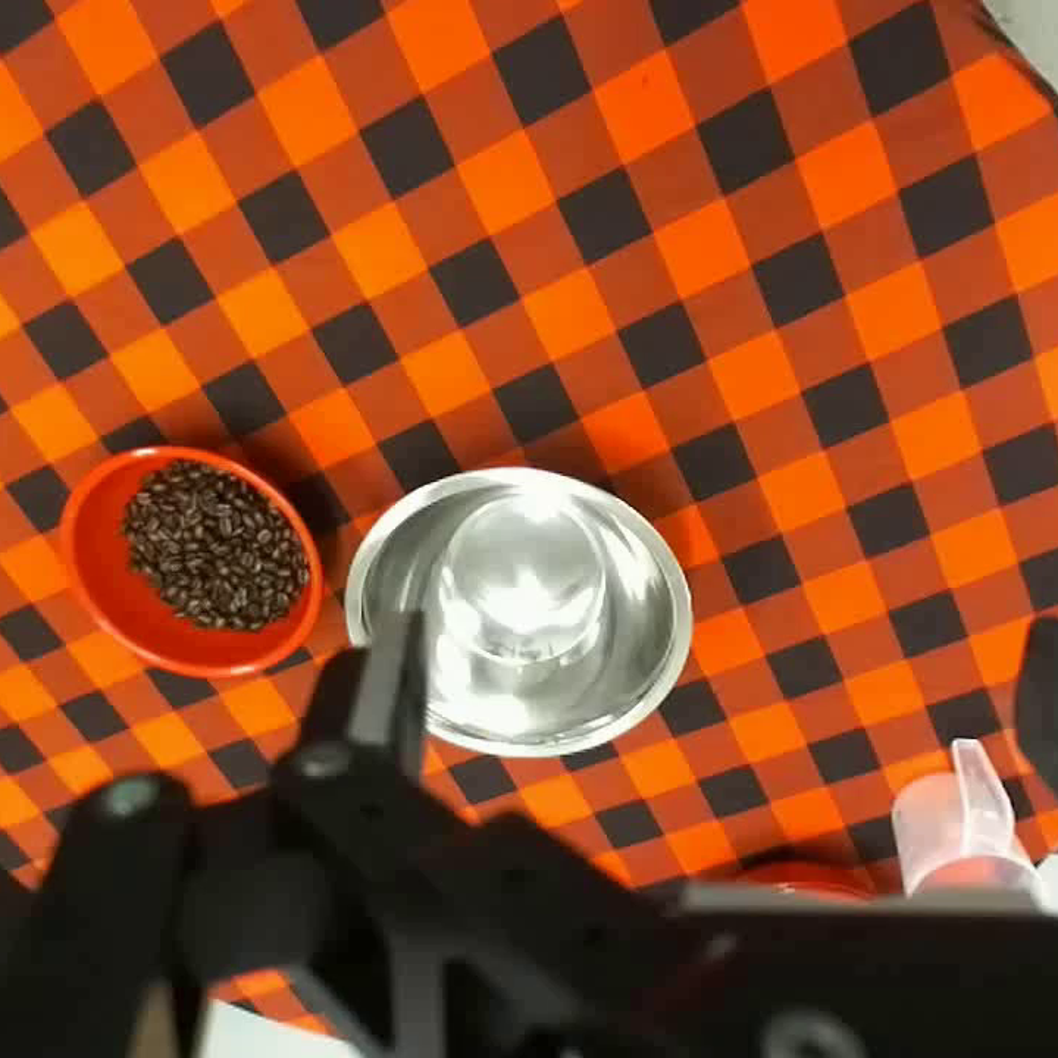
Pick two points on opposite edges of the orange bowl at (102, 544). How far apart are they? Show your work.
True size ≈ 16.0 cm
Edge pixels: (92, 470), (293, 651)
Size in pixels = √((293 − 92)² + (651 − 470)²) = 270 px
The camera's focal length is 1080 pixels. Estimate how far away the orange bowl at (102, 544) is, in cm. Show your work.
Depth = focal length × true size / size in pixels = 1080 × 16.0 / 270 = 64.0 cm
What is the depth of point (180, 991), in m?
0.096
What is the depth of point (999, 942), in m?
0.093
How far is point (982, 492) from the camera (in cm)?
63.1
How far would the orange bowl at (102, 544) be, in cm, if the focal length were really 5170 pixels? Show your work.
Depth = focal length × true size / size in pixels = 5170 × 16.0 / 270 = 306.4 cm
